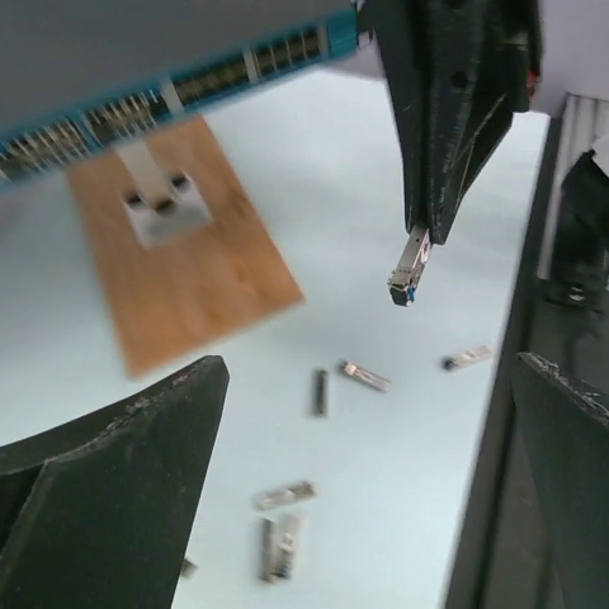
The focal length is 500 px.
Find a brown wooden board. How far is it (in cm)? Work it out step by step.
Position in the image: (196, 288)
Endpoints: (99, 274), (252, 205)
Apparent size = sqrt((252 - 99)^2 + (274 - 205)^2) = 168 px
Real size: about 21.8 cm
Distance = focal length * real size / apparent size = 500 * 21.8 / 168 = 64.9 cm
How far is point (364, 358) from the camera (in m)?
0.589
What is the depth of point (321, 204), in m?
0.708
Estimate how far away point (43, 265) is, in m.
0.651
